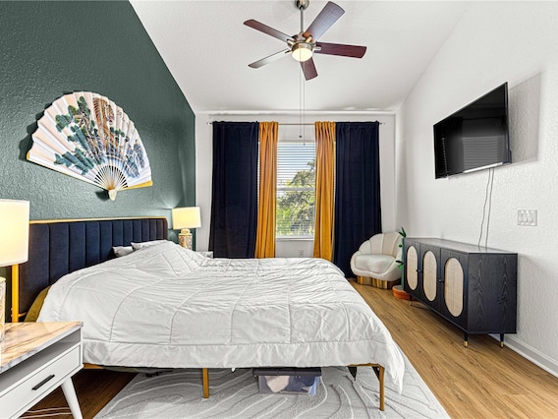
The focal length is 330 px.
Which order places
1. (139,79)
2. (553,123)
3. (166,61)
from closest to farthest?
(553,123) < (139,79) < (166,61)

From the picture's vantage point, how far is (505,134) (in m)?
2.42

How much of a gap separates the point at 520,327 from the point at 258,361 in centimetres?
198

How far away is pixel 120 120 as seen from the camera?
2.79 metres

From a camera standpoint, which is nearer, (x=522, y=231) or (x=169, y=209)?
(x=522, y=231)

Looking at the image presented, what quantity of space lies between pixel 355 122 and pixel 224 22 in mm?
2702

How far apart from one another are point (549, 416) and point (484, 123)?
2.03 m

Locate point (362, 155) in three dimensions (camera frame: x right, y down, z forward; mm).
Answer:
(1340, -852, 5212)

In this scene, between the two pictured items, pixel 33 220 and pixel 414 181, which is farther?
pixel 414 181

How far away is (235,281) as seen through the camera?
247cm

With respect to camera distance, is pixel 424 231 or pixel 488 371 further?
pixel 424 231

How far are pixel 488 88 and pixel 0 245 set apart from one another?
3408 millimetres

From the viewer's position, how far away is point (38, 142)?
1.92m

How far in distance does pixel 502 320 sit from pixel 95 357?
2.70 meters

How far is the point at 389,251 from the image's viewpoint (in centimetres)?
486

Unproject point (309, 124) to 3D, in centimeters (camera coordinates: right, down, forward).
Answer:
(51, -138, 533)

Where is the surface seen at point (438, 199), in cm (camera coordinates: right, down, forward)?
(180, -12, 367)

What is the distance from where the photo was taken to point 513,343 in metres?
2.43

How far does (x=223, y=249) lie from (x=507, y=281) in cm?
381

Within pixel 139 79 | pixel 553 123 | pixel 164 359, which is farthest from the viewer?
pixel 139 79

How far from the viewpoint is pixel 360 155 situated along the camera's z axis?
521cm

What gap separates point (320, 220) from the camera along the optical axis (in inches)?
205

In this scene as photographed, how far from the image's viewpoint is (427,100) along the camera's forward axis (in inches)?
155
